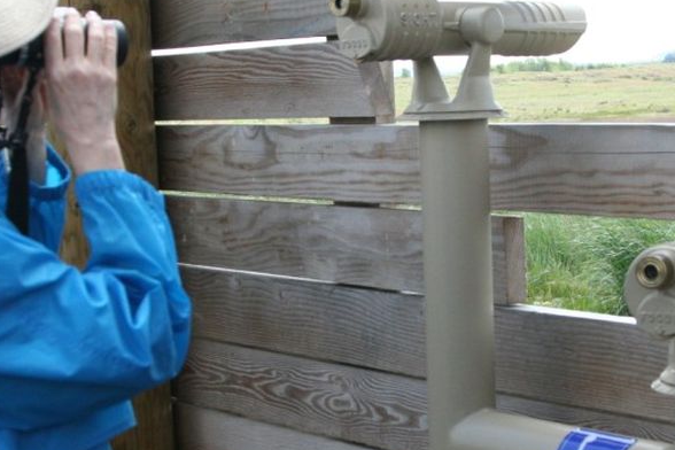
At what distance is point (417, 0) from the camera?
1.93 m

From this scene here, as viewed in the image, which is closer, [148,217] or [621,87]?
[148,217]

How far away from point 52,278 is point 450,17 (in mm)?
717

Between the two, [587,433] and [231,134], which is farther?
[231,134]

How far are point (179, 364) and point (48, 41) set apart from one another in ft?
1.45

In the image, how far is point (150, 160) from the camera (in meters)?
3.10

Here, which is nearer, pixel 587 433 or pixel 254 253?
pixel 587 433

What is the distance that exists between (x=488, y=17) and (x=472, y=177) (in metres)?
0.25

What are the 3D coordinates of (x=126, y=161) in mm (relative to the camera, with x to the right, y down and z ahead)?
(-466, -142, 3047)

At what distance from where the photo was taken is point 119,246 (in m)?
1.70

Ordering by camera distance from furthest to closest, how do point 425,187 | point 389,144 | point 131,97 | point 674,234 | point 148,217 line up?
point 674,234
point 131,97
point 389,144
point 425,187
point 148,217

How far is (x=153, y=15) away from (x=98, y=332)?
5.32ft

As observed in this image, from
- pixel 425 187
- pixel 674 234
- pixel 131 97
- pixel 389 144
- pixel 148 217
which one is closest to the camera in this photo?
pixel 148 217

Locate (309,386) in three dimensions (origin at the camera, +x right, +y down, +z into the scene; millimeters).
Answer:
(-57, 333, 2821)

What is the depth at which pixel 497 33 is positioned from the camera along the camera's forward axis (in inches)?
77.0

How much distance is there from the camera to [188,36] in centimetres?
301

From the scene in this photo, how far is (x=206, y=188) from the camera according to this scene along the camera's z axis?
303 cm

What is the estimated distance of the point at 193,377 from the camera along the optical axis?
3.14 meters

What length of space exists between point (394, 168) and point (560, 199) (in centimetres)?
43

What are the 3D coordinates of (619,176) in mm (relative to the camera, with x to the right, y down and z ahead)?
(437, -76, 2080)

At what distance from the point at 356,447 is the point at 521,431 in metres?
0.78

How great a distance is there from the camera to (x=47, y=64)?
175 centimetres

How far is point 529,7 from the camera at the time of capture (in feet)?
6.66
